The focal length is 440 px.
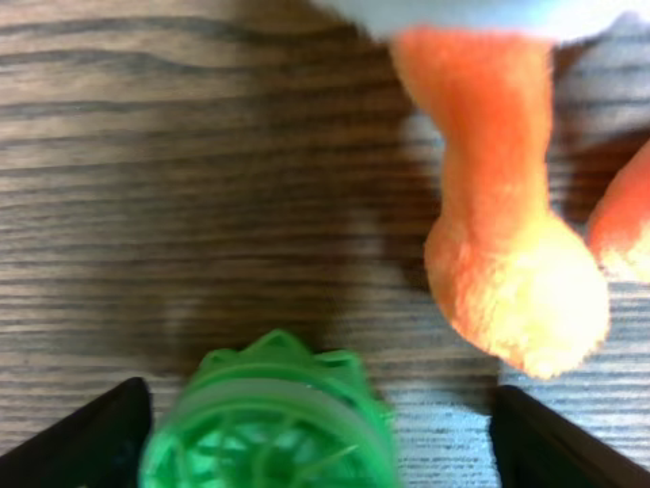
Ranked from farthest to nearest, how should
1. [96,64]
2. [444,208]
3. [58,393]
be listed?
[58,393] → [96,64] → [444,208]

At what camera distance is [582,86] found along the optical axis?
8.0cm

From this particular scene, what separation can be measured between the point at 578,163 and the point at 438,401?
5.9cm

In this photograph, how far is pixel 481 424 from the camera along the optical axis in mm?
101

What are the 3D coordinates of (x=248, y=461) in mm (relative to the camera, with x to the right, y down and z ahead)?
(-14, 39, 78)

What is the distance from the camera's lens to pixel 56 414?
0.364ft

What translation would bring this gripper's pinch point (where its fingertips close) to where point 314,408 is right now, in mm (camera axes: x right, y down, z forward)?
(-1, -5, -17)

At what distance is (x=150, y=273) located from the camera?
9.8cm

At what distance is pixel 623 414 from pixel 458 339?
0.042 m

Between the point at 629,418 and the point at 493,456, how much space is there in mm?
33

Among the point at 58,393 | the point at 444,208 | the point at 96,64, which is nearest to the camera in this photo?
the point at 444,208

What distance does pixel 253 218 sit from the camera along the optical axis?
92 mm

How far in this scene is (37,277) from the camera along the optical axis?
100 mm

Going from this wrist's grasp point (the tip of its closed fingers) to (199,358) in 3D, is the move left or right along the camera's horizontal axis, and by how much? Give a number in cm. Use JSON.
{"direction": "left", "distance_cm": 2.8}

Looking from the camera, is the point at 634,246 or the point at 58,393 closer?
the point at 634,246

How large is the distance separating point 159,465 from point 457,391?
0.209 feet

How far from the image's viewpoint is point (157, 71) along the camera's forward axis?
8.6 cm

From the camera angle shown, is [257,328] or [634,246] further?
[257,328]

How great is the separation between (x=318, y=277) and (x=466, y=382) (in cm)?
4.1

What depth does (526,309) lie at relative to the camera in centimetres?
6.2

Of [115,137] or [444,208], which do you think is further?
[115,137]

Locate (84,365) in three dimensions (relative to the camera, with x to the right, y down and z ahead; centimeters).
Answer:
(-5.8, 2.9, 10.6)

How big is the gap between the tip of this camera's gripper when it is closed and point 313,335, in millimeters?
14

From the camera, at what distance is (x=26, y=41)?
0.086 m

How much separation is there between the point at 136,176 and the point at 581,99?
0.089m

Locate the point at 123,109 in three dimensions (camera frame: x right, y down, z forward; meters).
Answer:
(-0.041, -0.027, 0.088)
